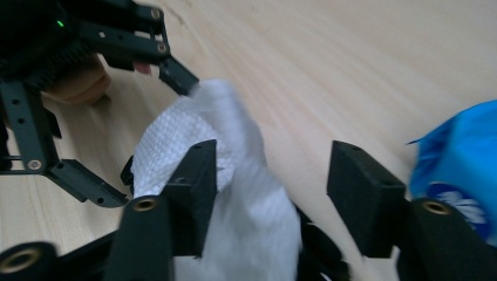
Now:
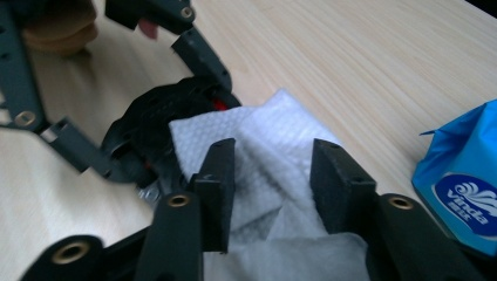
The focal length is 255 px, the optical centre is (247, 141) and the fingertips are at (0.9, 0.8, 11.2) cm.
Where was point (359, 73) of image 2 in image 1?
[356, 81]
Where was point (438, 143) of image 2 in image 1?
[426, 151]
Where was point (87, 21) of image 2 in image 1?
[99, 74]
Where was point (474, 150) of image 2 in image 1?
[450, 159]
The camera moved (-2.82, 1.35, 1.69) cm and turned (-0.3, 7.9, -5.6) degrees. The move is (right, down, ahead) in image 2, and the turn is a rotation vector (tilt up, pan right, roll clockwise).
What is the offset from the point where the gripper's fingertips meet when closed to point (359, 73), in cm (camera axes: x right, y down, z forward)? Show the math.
Same point in image 1: (356, 81)
Lens distortion: small
With the camera's turn undone = (356, 81) rotated by (0.3, -7.9, 5.6) degrees = (322, 91)
Shift in x = 322 - 359 = -37 px
Pixels from centre = 322 - 247 = 75 px
Depth = (focal length * move right - pixels from centre * move ahead) / shift = (255 * (-2.82) - 75 * 1.69) / (-37) = (-719.1 - 126.75) / (-37) = -845.85 / (-37) = 22.9 cm
Right of the camera = (x - centre x) * depth / focal length = (359 - 247) * 22.9 / 255 = 10.1 cm
Down from the camera = (y - centre y) * depth / focal length = (73 - 141) * 22.9 / 255 = -6.1 cm
Offset = (right, down, depth) - fingertips = (10.1, -6.1, 22.9) - (0.9, 0.8, 11.2) = (9.2, -6.9, 11.7) cm
Between the fingers? no
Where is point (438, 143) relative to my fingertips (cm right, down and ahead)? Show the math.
Same point in image 1: (426, 151)
Lens distortion: small
With the camera's turn undone = (426, 151) rotated by (0.3, -7.9, 5.6) degrees = (376, 163)
Shift in x = 376 - 438 = -62 px
Pixels from centre = 376 - 247 = 129 px
Depth = (focal length * move right - pixels from centre * move ahead) / shift = (255 * (-2.82) - 129 * 1.69) / (-62) = (-719.1 - 218.01) / (-62) = -937.11 / (-62) = 15.1 cm
Right of the camera ~ 11.5 cm
Down from the camera ~ 0.1 cm
Offset = (right, down, depth) - fingertips = (11.5, 0.1, 15.1) - (0.9, 0.8, 11.2) = (10.6, -0.7, 3.9) cm
Between the fingers? no
